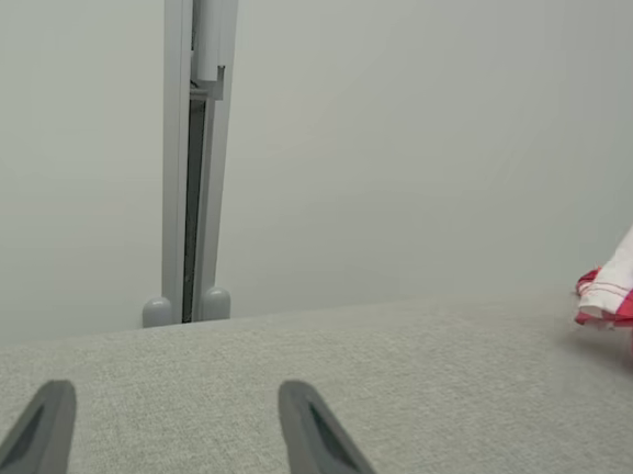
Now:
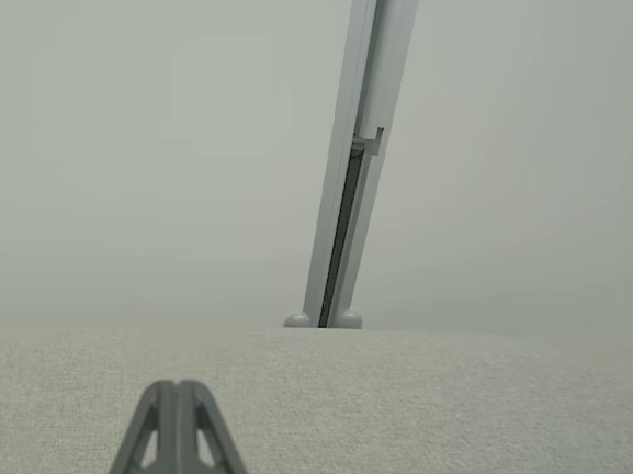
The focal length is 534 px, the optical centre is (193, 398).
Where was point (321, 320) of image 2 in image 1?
[185, 304]
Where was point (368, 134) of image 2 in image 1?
[207, 74]
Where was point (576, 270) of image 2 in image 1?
[446, 219]
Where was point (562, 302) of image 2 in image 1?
[435, 254]
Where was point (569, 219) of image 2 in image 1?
[435, 164]
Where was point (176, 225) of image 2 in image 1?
out of view
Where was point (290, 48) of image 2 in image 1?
out of view
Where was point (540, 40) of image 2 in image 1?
out of view
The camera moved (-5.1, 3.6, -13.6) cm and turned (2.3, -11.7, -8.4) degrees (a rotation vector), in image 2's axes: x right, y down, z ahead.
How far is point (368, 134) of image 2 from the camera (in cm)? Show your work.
Same point in image 1: (207, 74)
Lens distortion: small
Corrected for the turn = (207, 74) rotated by (-2.3, 11.7, 8.4) degrees = (363, 105)
Parallax in y = 105 − 134 = -29 px
Pixels from centre = 105 − 398 = -293 px
Depth = (focal length × move down − pixels from centre × move ahead) ÷ parallax = (534 × 3.6 − (-293) × (-13.6)) ÷ (-29) = (1922.4 − 3984.8) ÷ (-29) = -2062.4 ÷ (-29) = 71.1 cm
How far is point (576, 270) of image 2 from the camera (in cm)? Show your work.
Same point in image 1: (446, 219)
Lens distortion: too large to triangulate
Depth by eye ≈ 82.1 cm
